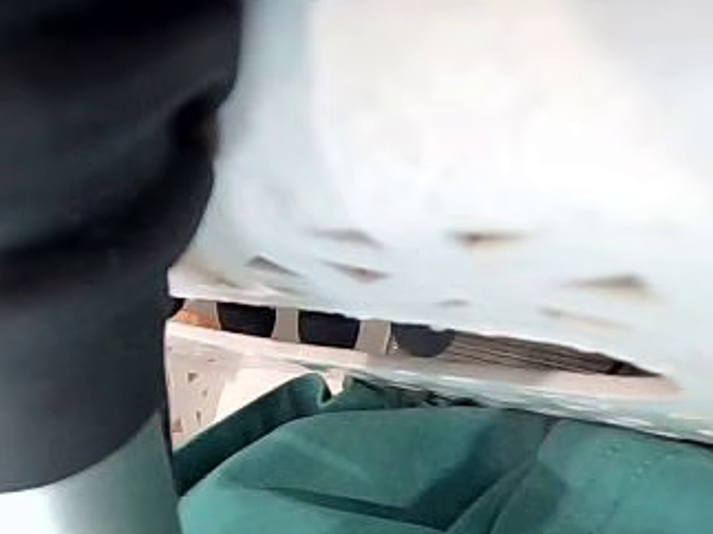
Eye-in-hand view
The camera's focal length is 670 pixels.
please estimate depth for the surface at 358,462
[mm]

158mm.

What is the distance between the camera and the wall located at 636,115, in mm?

45mm.

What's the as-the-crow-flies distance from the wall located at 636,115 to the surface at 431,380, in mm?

114mm.

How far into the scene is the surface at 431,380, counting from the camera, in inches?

6.0in.

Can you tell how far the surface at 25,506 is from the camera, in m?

0.066m.

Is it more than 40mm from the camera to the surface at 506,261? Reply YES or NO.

YES.

